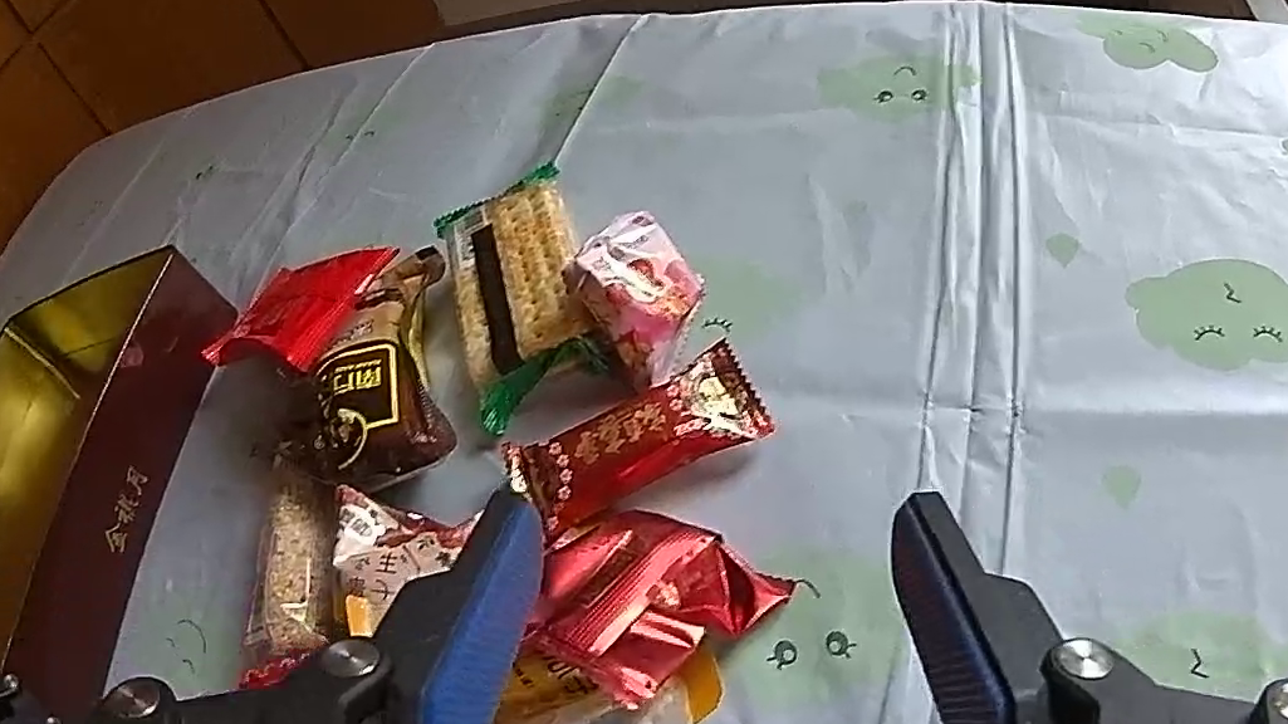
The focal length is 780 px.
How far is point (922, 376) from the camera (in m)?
0.230
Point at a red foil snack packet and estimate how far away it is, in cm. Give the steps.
Position in the image: (588, 468)
Edge pixels: (618, 405), (655, 480)
Size in pixels = sqrt((655 - 618)^2 + (480 - 405)^2) = 84 px
Actual size ≈ 2.5 cm
Depth = focal length * actual size / size in pixels = 780 * 2.5 / 84 = 23.2 cm
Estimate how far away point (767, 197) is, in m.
0.293
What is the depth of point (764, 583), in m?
0.194
